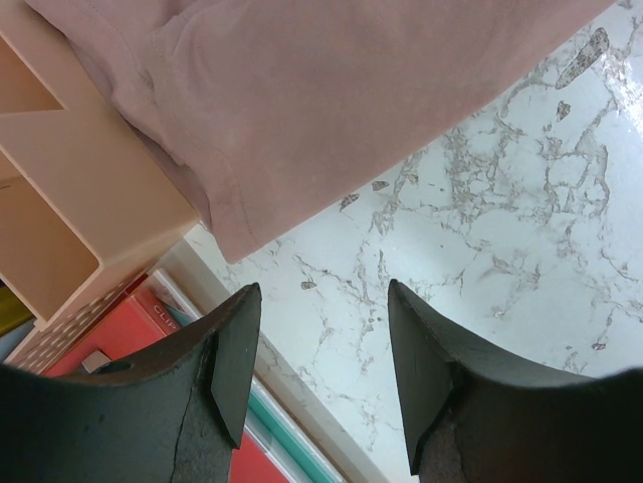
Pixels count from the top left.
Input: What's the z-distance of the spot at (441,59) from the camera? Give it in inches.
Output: ~7.1 inches.
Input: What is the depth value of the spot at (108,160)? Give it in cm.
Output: ~20.5 centimeters.
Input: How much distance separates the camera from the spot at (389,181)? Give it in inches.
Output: ~8.4 inches.
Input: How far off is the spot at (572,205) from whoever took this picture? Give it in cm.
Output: ~19.2 centimeters.
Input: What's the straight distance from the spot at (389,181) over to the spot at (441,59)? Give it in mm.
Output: ~64 millimeters.
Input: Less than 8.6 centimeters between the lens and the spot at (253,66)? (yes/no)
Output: No.
